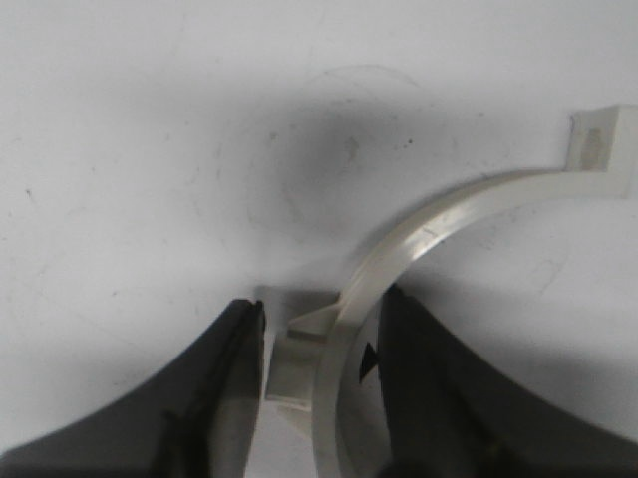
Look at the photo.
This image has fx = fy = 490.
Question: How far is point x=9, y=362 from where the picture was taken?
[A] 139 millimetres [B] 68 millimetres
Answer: A

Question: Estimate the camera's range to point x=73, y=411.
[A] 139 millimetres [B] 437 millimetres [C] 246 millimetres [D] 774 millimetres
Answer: A

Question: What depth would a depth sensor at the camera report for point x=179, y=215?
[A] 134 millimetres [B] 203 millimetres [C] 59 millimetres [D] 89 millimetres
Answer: A

